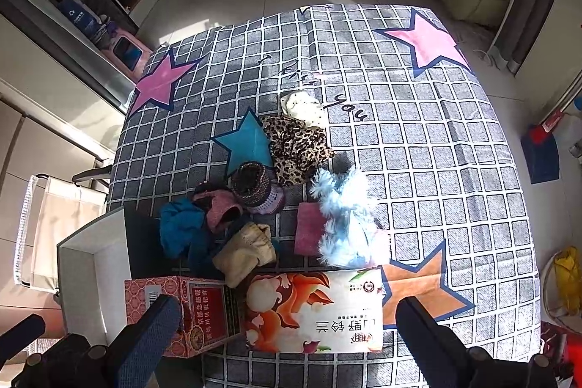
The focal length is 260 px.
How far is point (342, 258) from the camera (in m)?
0.283
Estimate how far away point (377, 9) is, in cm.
42.2
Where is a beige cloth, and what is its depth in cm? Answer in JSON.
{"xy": [249, 250], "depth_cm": 29.4}
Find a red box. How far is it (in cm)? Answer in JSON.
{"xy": [211, 319], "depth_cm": 26.0}
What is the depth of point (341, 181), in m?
0.315
